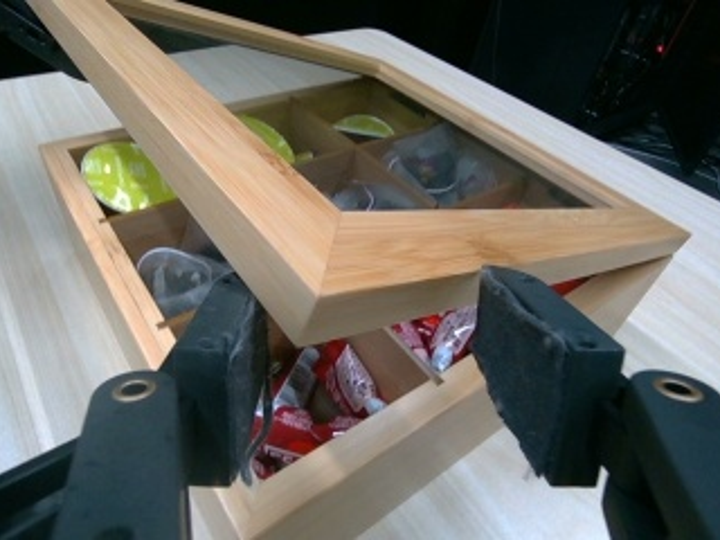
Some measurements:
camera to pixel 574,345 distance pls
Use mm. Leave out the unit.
70
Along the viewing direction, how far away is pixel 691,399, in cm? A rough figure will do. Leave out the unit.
6
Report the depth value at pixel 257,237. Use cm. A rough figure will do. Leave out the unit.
9
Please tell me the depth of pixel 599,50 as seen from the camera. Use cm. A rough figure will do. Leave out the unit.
152
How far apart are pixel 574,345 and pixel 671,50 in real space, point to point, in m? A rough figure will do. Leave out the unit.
2.28
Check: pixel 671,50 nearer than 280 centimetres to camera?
yes
